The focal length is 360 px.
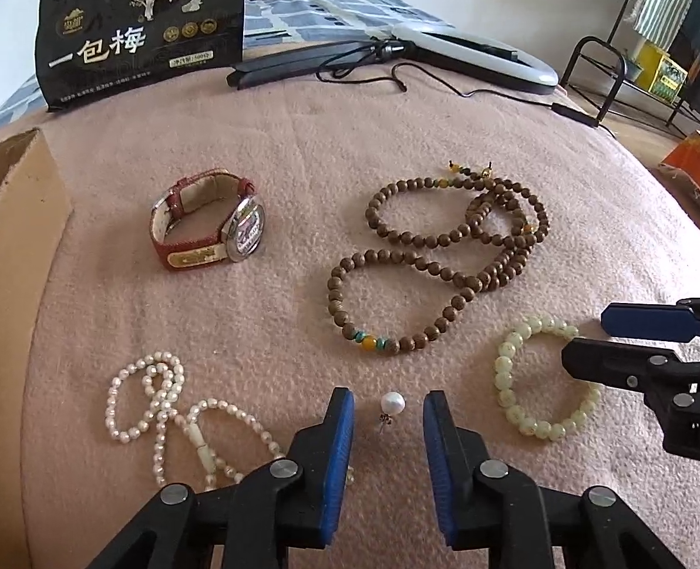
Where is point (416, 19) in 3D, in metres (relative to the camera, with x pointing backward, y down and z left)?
(-0.668, -0.621, -0.134)

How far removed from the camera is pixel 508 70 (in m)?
0.352

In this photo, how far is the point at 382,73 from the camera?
1.108 feet

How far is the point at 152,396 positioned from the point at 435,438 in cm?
10.7

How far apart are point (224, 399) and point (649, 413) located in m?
0.207

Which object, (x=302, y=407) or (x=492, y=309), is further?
(x=492, y=309)

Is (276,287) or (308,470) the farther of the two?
(276,287)

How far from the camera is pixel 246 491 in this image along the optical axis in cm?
6.9

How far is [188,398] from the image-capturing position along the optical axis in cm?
12.6

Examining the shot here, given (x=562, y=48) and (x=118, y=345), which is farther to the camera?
(x=562, y=48)

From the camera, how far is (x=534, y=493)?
0.196 feet

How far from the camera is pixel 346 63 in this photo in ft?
1.084

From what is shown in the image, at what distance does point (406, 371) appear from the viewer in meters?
0.141

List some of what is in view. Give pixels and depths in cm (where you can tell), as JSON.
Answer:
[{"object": "black snack bag", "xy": [141, 26]}, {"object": "white pearl necklace", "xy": [164, 413]}, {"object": "pearl earring", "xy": [391, 404], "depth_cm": 12.7}, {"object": "pink blanket", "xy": [278, 131], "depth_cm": 24.3}, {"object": "red-strapped watch", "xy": [210, 223]}, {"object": "ring light", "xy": [478, 56]}]

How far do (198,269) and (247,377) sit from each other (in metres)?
0.062

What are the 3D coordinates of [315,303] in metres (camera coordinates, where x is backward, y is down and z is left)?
(-0.157, 0.008, 0.015)

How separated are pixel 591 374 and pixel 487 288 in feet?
0.219

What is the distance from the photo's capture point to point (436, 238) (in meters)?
0.179
